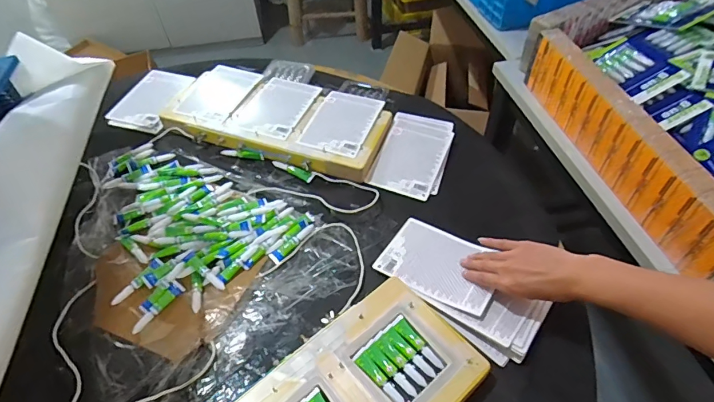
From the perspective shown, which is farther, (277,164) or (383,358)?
(277,164)

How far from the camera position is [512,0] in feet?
3.376

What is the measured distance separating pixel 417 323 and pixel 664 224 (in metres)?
0.402

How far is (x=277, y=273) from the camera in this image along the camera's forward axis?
0.638 metres

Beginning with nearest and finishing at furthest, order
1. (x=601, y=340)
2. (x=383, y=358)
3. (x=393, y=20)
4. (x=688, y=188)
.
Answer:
(x=383, y=358) → (x=688, y=188) → (x=601, y=340) → (x=393, y=20)

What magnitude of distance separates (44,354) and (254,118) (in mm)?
485

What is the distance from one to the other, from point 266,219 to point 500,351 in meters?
0.389

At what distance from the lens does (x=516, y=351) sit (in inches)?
20.91

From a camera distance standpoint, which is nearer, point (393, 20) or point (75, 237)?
point (75, 237)

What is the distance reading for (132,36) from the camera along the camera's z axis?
7.899 ft

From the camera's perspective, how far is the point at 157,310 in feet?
1.931

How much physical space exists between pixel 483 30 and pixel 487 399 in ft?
3.084

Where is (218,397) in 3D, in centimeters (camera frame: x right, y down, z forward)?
(-17.1, 24.3, 53.0)

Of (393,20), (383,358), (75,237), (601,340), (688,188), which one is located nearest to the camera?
(383,358)

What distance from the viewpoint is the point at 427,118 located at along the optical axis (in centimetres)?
84.4

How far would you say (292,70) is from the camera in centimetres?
96.1

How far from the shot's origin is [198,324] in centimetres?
58.1

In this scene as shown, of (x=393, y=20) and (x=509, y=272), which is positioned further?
(x=393, y=20)

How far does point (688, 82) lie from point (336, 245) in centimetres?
65.1

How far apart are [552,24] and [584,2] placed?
129 mm

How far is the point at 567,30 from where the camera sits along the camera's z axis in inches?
35.51

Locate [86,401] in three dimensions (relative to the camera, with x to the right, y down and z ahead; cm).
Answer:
(-32.9, 24.4, 52.3)

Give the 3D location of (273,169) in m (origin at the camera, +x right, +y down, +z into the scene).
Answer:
(-0.152, -0.057, 0.781)
